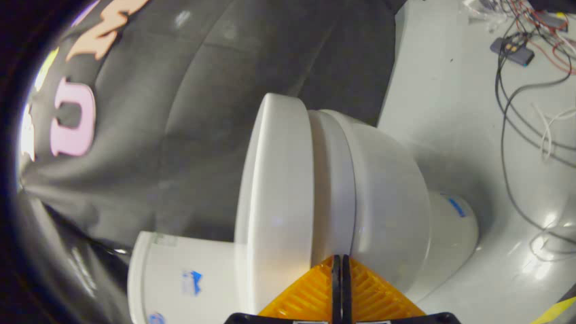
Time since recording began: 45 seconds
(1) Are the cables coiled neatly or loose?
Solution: They are lying loose.
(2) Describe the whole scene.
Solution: A white toilet with blue marks on it appears tilted in a wide-angle view, with orange gripper fingers in front of it. Black sheeting with coloured letters hangs on one side. On the other side is a glossy grey floor with loose cables lying on it.
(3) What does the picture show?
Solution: A white toilet stands on a shiny grey floor beside black sheeting, with an orange gripper reaching in from the bottom edge.
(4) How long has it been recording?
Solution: It has been recording for 45 seconds.
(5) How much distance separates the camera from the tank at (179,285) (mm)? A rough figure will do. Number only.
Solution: 356
